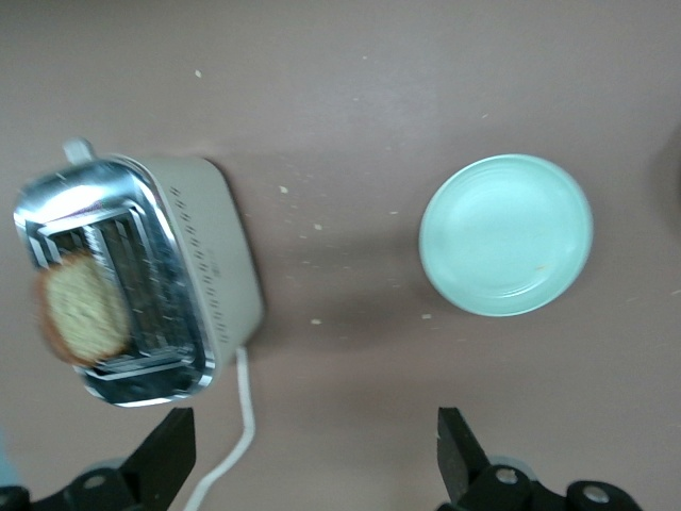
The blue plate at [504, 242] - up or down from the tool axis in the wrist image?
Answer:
up
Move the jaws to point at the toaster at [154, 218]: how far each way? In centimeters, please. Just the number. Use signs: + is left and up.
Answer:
[16.1, 8.1]
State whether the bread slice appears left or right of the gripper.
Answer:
left
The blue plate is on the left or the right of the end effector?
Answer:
right
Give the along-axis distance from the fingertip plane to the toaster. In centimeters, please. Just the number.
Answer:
21.5
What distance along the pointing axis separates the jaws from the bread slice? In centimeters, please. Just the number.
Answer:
21.5
